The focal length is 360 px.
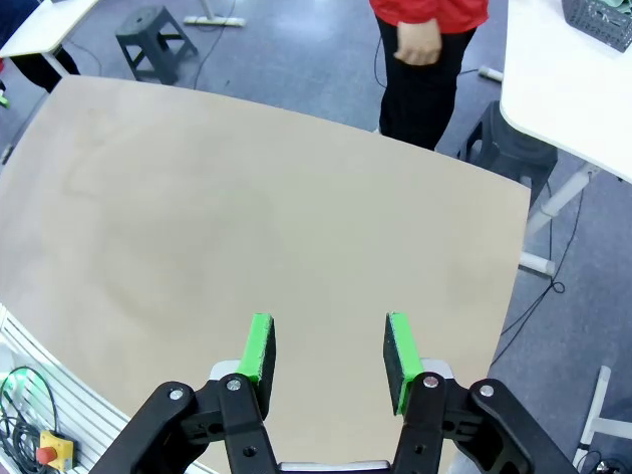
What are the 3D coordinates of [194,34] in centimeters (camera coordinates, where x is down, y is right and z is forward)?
(-135.8, -81.5, 207.8)

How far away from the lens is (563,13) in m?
0.710

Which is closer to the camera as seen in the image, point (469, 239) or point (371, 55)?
point (469, 239)

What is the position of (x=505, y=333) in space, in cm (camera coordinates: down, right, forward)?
(38.8, 76.5, 129.4)

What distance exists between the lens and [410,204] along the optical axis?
0.557 metres

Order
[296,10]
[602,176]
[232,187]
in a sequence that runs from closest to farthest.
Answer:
[232,187] < [602,176] < [296,10]

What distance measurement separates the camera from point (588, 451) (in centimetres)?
103.9

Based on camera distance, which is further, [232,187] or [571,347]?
[571,347]

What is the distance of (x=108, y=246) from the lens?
1.942 ft

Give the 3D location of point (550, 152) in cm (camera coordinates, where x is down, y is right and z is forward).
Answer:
(-30.2, 82.0, 106.5)

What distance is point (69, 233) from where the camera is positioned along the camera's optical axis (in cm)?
61.3

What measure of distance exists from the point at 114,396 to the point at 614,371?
1843 mm

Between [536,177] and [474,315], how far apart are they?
35.01 inches

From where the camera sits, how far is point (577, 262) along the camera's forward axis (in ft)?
4.399

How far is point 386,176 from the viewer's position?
1.897ft

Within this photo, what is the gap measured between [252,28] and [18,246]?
1959 mm

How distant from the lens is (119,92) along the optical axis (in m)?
0.728

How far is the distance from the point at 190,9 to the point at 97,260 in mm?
2393

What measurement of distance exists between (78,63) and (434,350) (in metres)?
2.985

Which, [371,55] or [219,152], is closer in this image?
[219,152]

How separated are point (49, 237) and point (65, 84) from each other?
1.579 ft

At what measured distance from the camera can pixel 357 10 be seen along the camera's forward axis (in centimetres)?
199.1

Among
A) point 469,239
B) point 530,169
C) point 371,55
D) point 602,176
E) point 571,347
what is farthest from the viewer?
point 371,55
